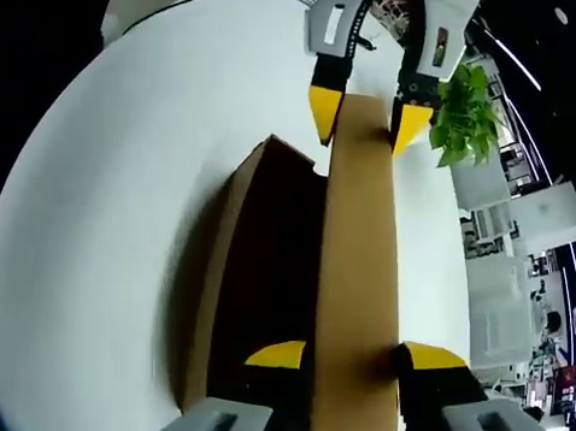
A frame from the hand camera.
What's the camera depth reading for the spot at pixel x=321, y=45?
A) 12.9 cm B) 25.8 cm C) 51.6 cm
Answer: A) 12.9 cm
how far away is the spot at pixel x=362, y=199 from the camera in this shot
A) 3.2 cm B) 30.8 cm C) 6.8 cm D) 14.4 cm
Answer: D) 14.4 cm
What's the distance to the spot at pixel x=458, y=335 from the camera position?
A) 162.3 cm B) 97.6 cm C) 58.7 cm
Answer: C) 58.7 cm
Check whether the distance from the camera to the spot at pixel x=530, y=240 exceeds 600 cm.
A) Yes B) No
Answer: B) No
